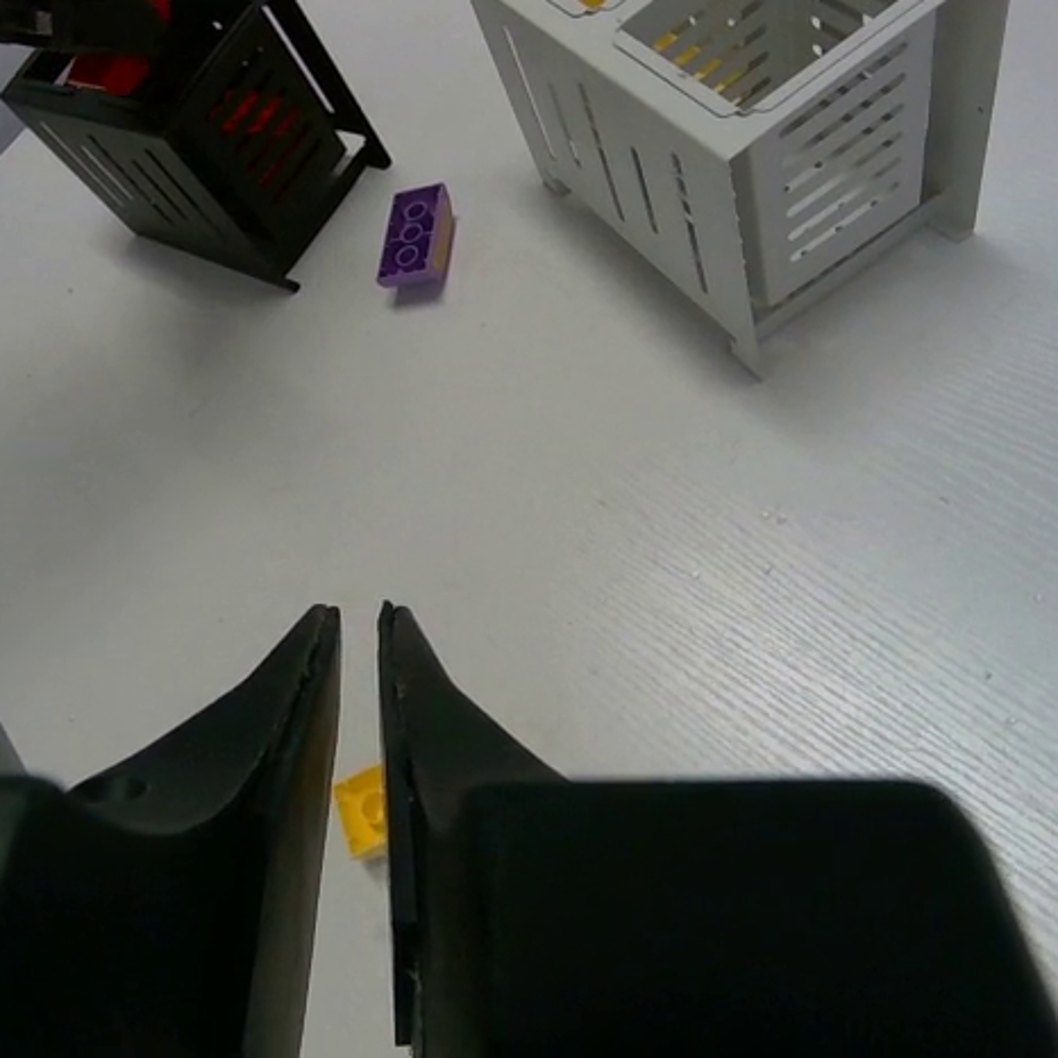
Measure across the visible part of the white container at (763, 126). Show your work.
Physical span ≈ 20.1 cm
Edges: (541, 171), (981, 171)
Apparent span = 981 − 541 = 440 px
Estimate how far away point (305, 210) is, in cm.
54.5
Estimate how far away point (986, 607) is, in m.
0.315
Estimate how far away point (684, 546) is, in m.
0.373
